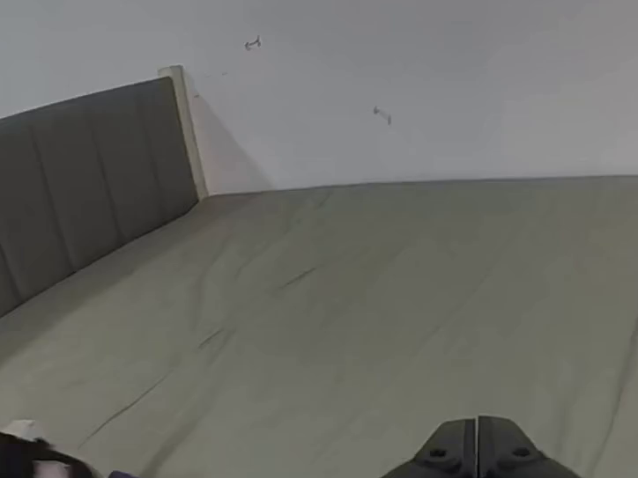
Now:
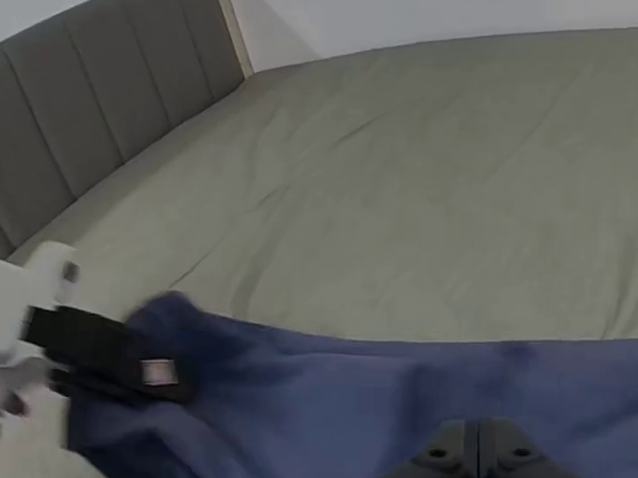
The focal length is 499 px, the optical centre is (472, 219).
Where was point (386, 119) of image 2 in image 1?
[333, 264]
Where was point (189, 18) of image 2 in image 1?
[150, 134]
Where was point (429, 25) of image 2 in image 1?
[382, 166]
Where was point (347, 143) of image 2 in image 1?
[294, 287]
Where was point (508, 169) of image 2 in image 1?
[449, 327]
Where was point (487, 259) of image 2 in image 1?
[425, 422]
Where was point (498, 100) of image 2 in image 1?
[443, 252]
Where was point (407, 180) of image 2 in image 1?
[350, 333]
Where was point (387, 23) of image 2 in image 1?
[341, 160]
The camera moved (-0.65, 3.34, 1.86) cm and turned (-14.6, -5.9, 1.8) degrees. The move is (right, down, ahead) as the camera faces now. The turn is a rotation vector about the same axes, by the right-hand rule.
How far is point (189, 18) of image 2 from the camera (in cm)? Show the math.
Match in image 1: (150, 134)
Lens distortion: too large to triangulate
Depth by eye ~ 106.1 cm
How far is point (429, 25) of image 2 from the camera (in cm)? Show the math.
Match in image 1: (382, 166)
Lens distortion: too large to triangulate
Depth by eye ~ 113.3 cm
